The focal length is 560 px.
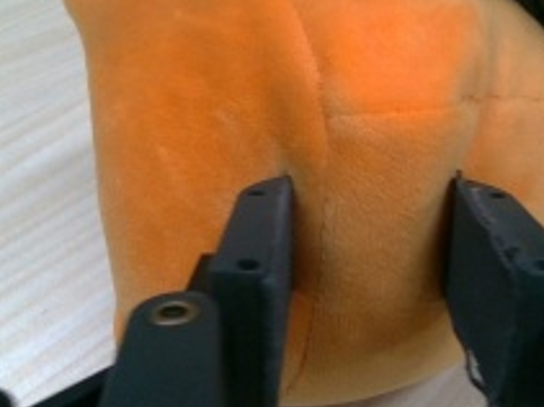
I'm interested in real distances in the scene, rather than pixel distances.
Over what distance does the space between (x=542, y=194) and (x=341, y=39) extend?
0.06 meters

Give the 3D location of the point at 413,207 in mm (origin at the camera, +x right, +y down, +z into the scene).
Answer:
(25, 1, 95)

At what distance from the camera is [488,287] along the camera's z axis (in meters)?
0.08

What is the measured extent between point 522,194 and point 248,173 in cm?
6.0

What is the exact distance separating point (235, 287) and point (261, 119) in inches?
1.45

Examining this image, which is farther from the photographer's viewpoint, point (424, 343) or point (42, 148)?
point (42, 148)

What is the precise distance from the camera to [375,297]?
99mm

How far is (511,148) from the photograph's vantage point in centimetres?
11.2

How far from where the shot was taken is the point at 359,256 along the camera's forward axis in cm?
9.5

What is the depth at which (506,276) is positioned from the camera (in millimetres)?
72

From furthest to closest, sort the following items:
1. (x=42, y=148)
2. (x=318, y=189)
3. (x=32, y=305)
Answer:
(x=42, y=148) → (x=32, y=305) → (x=318, y=189)

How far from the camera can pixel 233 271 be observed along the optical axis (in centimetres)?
7.1

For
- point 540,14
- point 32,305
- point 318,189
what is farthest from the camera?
point 32,305

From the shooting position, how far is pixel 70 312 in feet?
0.57

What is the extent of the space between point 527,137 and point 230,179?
6.5cm

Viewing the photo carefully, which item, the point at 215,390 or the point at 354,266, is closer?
the point at 215,390

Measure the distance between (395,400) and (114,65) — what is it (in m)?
0.11

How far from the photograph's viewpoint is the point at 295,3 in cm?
10.7

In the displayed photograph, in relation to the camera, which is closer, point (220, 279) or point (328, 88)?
point (220, 279)

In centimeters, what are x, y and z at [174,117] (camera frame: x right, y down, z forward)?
(-2.0, -1.8, 11.6)

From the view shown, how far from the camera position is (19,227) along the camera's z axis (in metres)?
0.20

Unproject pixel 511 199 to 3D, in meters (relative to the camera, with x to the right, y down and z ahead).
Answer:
(0.040, -0.001, 0.089)
